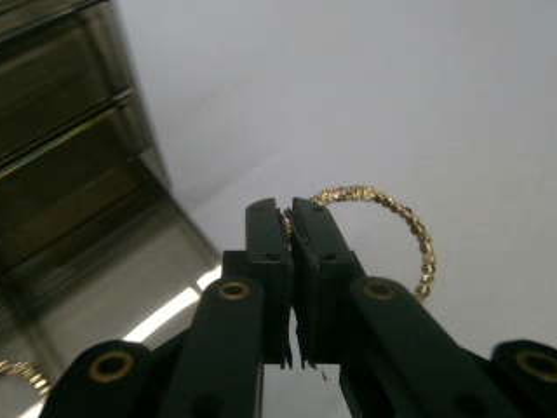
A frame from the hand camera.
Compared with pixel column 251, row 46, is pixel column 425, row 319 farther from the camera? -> no
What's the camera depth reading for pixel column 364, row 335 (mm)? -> 65 mm
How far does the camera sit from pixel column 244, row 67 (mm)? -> 228 mm
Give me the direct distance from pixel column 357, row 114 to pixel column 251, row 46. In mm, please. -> 81 mm
